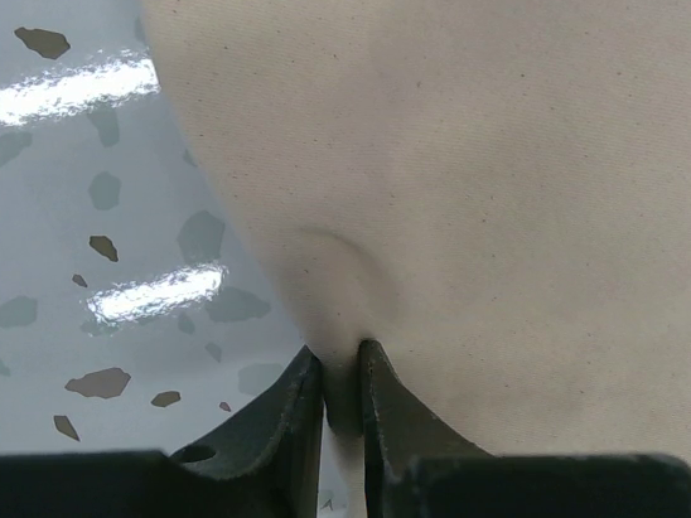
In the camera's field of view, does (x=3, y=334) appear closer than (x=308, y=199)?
No

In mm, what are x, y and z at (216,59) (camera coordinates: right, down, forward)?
(-33, -51, 129)

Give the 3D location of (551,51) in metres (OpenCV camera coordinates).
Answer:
(0.058, -0.058, 0.135)

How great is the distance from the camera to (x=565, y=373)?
15.8 cm

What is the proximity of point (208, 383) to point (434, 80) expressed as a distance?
128 millimetres

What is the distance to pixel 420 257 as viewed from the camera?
0.145 meters

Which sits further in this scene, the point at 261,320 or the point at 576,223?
the point at 261,320

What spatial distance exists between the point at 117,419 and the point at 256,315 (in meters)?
0.064

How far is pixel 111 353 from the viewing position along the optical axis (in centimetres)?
17.1

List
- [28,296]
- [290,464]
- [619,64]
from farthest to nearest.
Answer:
1. [28,296]
2. [619,64]
3. [290,464]

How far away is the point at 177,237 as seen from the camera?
160mm

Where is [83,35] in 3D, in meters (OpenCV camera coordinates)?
(-0.072, -0.061, 0.139)

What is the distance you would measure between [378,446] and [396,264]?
7.6cm

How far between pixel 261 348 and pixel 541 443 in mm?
105

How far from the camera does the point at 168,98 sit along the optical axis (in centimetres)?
13.4

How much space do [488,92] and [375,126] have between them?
0.033m

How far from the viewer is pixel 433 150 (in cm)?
13.7

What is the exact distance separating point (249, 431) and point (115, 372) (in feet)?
0.367

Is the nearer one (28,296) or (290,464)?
(290,464)

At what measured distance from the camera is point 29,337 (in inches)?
6.51

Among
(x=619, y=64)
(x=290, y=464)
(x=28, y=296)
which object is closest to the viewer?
(x=290, y=464)

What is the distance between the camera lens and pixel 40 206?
152 mm

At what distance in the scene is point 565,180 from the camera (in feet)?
0.480
